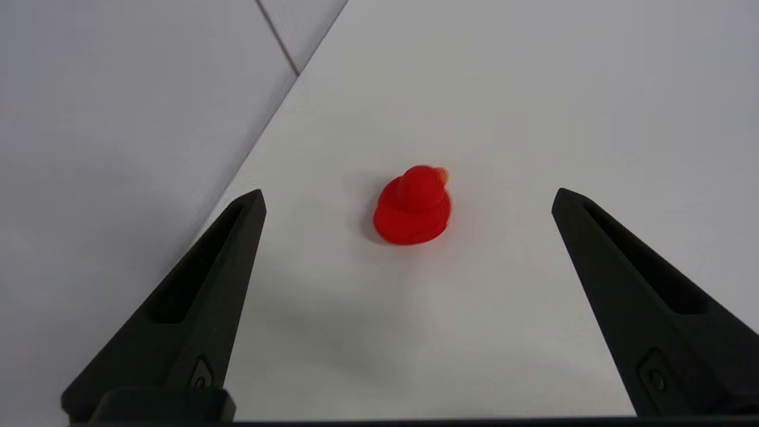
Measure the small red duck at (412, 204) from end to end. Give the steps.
Physical span ≈ 4.5 cm
Edge pixels: (412, 167), (412, 244)
Apparent span = 244 - 167 = 77 px
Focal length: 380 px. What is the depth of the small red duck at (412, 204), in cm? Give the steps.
Distance = focal length × physical span / apparent span = 380 × 4.5 / 77 = 22.2 cm
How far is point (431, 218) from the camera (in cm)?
22.7
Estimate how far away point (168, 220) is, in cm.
25.8
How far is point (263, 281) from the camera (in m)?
0.256
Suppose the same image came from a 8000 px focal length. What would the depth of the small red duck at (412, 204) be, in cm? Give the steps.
Distance = focal length × physical span / apparent span = 8000 × 4.5 / 77 = 467.5 cm
